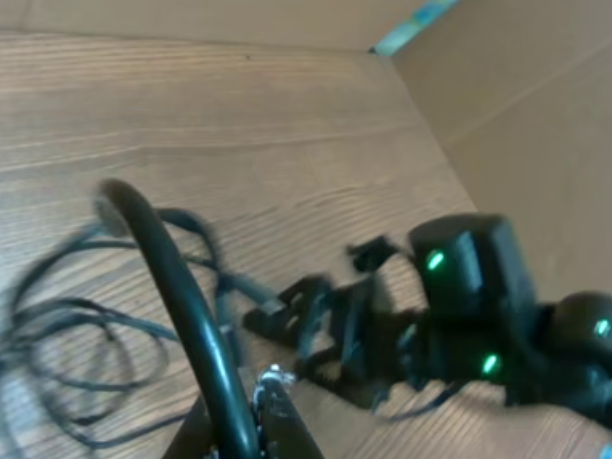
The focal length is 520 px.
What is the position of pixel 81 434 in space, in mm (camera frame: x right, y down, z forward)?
(-176, 161, 395)

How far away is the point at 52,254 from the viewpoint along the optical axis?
0.44 metres

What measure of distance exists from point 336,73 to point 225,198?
0.41m

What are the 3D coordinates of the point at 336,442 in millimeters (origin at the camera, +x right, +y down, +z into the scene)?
(31, 225, 563)

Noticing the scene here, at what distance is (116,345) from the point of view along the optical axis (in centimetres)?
44.4

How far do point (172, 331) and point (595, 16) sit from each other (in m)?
0.81

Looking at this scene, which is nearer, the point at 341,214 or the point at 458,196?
the point at 341,214

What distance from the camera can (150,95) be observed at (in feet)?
1.96

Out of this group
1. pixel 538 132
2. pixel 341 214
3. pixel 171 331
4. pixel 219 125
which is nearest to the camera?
pixel 171 331

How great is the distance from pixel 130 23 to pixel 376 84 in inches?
20.24

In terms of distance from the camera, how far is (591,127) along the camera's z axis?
0.89 meters

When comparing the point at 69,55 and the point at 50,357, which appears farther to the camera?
the point at 69,55

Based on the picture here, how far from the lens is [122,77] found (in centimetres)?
58.0

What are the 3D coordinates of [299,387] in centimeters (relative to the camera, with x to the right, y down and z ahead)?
(-0.8, 16.8, 56.2)

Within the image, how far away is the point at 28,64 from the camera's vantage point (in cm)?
50.3

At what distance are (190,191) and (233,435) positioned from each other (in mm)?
523

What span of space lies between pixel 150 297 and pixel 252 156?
256 mm

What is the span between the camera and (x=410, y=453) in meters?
0.63

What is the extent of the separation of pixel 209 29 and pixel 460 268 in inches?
19.49

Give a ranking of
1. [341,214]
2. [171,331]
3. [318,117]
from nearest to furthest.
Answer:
[171,331] < [341,214] < [318,117]

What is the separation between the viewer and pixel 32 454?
367 mm

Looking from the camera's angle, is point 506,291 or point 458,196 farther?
point 458,196

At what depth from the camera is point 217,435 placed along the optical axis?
0.227 feet
